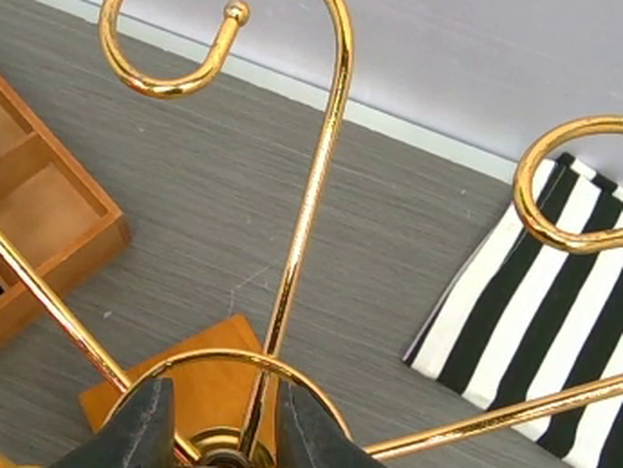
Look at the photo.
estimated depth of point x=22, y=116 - 47.4 centimeters
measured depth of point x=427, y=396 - 47.7 centimeters
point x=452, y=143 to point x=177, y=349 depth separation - 9.7 centimeters
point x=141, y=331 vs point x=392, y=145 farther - point x=392, y=145
